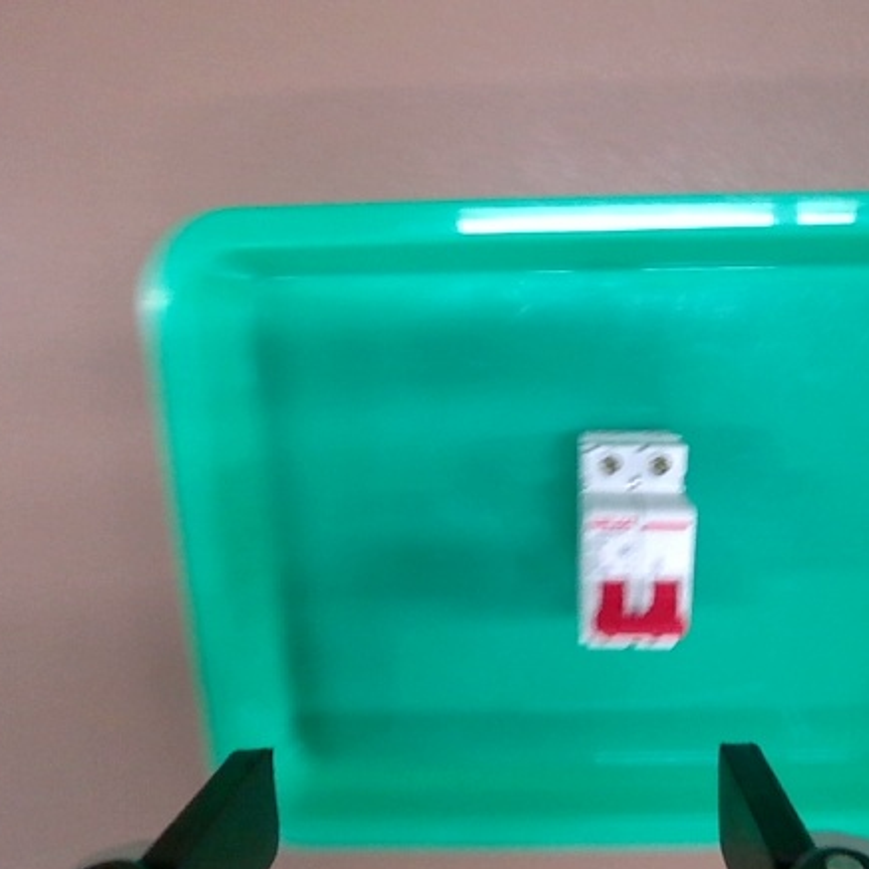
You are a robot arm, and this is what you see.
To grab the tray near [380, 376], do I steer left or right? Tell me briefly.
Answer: Left.
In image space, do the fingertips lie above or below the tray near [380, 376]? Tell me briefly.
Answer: The fingertips appear below the tray near [380, 376] in the photo.
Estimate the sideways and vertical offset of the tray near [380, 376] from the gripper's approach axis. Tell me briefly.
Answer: Shift 0.055 m to the left and 0.084 m up.
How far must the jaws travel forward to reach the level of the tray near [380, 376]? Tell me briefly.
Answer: Looks like 0.156 m.
